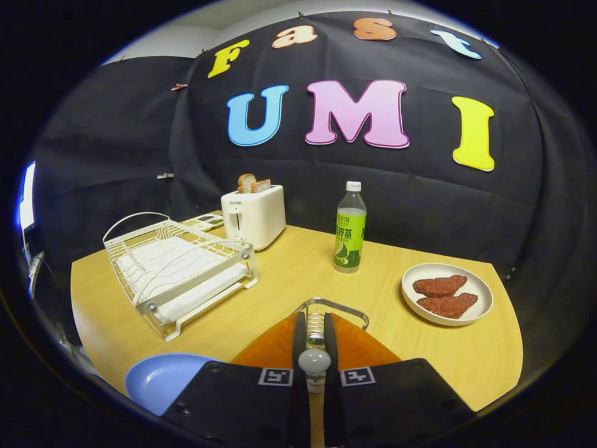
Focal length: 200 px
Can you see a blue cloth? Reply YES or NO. NO.
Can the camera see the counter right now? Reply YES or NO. YES.
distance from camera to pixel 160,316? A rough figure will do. About 24cm.
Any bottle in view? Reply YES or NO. YES.
